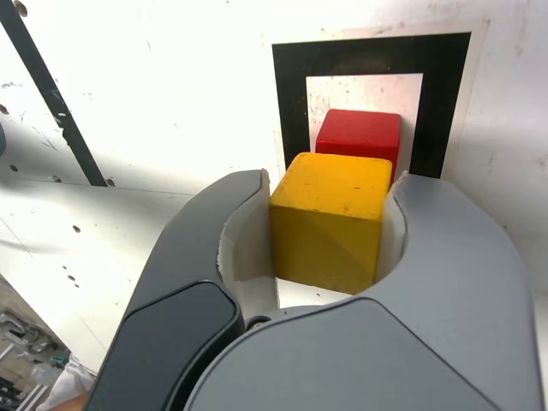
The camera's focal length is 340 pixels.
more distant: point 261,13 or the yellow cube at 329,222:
point 261,13
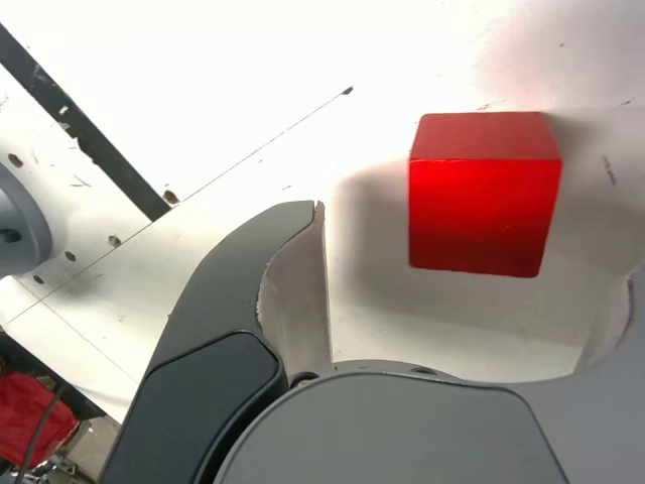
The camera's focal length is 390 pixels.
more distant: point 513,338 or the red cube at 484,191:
point 513,338
